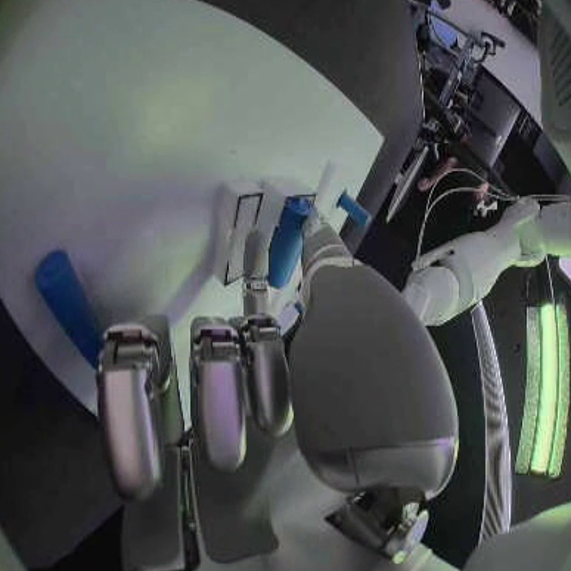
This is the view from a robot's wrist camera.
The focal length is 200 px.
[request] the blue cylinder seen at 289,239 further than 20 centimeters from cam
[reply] no
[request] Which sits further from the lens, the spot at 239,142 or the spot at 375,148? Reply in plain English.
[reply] Looks like the spot at 375,148.
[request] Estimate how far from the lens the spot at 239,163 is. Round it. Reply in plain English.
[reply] Looks like 10 centimeters.
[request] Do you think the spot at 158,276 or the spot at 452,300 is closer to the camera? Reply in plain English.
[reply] That's the spot at 158,276.
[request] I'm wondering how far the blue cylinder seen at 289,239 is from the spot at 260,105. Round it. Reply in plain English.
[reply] Looks like 7 centimeters.
